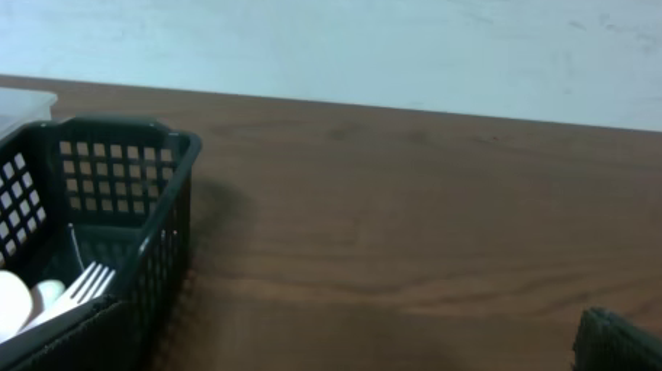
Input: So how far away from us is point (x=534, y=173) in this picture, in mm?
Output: 497 mm
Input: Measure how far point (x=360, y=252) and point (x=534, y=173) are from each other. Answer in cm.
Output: 24.0 cm
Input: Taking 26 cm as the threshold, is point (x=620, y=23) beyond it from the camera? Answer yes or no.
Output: yes
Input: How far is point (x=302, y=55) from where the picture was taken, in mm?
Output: 570 mm
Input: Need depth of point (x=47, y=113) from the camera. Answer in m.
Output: 0.361 m
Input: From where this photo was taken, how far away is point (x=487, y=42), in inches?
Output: 21.7 in
